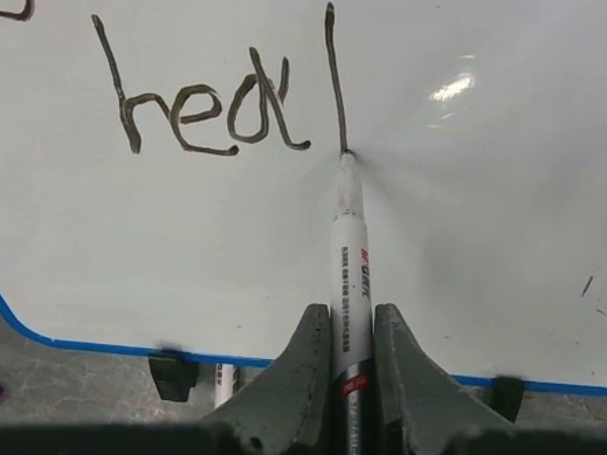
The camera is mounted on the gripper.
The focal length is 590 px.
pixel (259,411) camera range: 0.081 m
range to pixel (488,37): 0.148 m
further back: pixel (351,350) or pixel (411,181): Pixel (411,181)
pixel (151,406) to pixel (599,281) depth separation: 0.106 m
